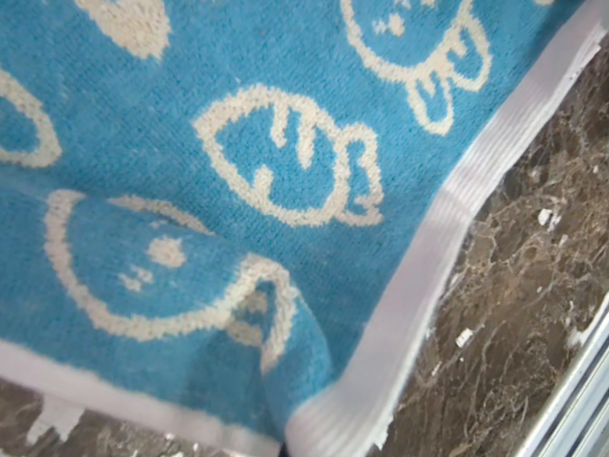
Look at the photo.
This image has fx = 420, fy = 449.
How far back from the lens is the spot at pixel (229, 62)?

About 4.4 in from the camera.

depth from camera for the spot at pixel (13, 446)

I'd estimate 4.6 in.

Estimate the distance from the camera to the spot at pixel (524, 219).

About 7.4 in from the camera.

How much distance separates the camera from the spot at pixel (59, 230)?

It's 3.8 in away.

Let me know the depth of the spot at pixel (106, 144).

Its depth is about 4.1 in.

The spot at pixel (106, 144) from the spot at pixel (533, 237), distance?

approx 7.1 in

